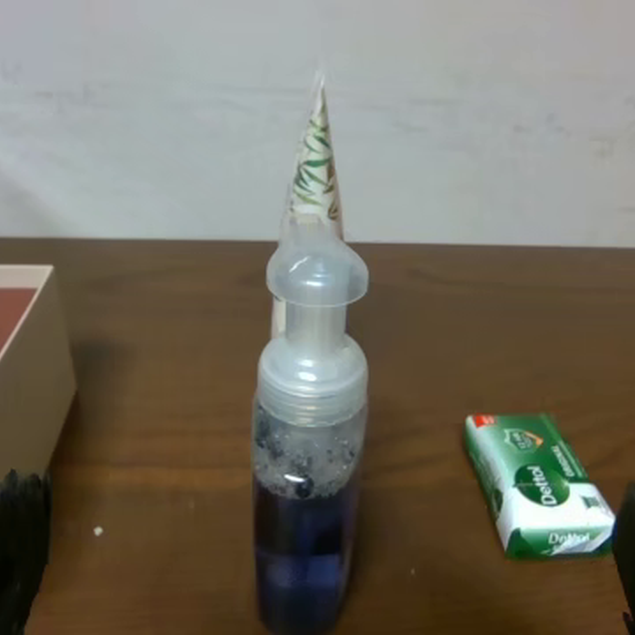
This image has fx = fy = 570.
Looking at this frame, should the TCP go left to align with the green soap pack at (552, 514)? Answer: no
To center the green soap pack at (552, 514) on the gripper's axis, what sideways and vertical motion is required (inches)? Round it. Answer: right: 4; down: 5
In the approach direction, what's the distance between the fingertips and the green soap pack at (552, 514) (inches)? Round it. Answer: 6
